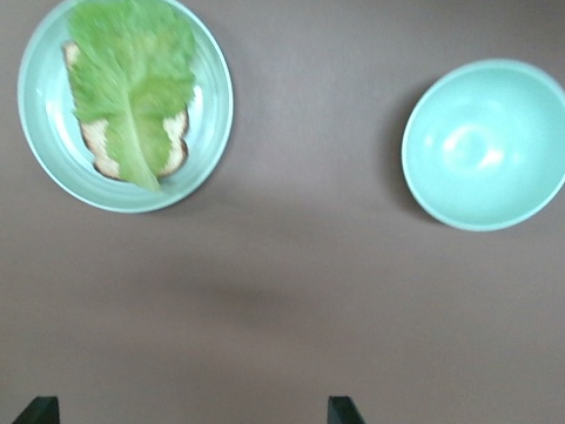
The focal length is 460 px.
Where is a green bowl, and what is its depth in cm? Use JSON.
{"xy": [490, 145], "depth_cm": 40.4}
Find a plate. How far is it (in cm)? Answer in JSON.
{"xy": [38, 101], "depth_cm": 42.9}
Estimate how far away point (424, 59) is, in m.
0.406
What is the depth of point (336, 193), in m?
0.438
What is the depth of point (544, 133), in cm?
37.9
